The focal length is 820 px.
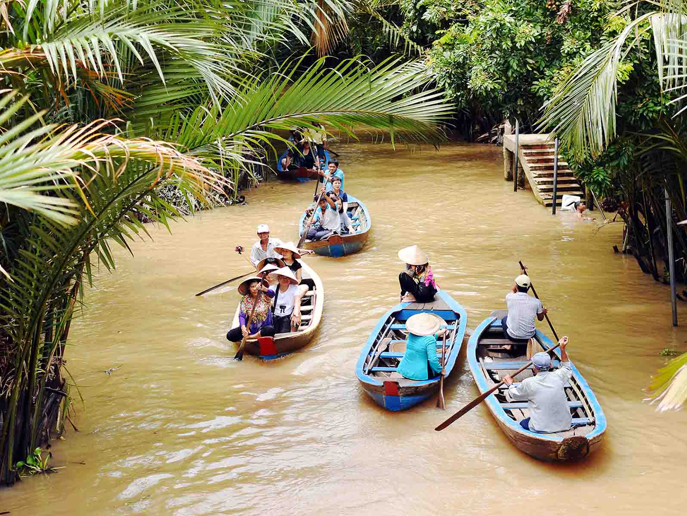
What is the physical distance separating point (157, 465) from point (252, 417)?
1197mm

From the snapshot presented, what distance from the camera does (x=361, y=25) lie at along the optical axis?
71.9 feet

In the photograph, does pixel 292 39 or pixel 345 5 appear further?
pixel 292 39

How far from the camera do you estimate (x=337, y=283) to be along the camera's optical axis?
12008mm

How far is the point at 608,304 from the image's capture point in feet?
34.9

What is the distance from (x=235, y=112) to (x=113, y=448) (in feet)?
11.6

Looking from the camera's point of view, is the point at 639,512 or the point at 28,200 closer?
the point at 28,200

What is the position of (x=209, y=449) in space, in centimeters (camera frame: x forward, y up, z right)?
(733, -170, -120)

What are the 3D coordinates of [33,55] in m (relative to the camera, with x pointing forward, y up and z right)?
(4.37, 1.08, -1.65)

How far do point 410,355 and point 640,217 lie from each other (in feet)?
27.4

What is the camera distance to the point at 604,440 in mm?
7182

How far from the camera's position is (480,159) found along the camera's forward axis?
71.2 feet

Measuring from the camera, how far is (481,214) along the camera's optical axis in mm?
15726

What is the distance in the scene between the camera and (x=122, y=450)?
7253mm

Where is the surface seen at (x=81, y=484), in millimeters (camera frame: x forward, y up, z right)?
(6631, -1828, -2119)

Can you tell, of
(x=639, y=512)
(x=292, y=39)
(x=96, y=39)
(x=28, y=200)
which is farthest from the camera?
(x=292, y=39)

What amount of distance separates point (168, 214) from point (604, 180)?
5932 mm

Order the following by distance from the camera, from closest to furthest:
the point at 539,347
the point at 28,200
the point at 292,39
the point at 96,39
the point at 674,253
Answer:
the point at 28,200
the point at 96,39
the point at 539,347
the point at 674,253
the point at 292,39

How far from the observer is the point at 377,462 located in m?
7.08

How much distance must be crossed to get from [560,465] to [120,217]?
13.6ft

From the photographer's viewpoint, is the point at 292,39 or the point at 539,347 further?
the point at 292,39

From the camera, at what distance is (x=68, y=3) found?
524 cm

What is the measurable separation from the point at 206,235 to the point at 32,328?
9338 mm
